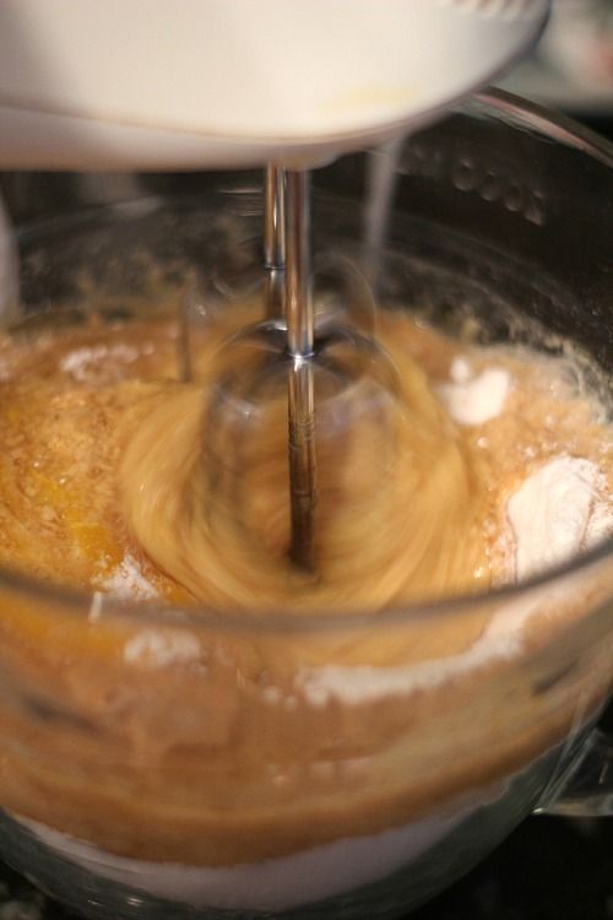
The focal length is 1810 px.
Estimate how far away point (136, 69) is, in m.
0.443
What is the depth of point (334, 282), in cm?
68.4
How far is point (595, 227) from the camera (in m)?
0.646
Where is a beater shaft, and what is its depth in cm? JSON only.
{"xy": [300, 369], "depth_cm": 59.4}
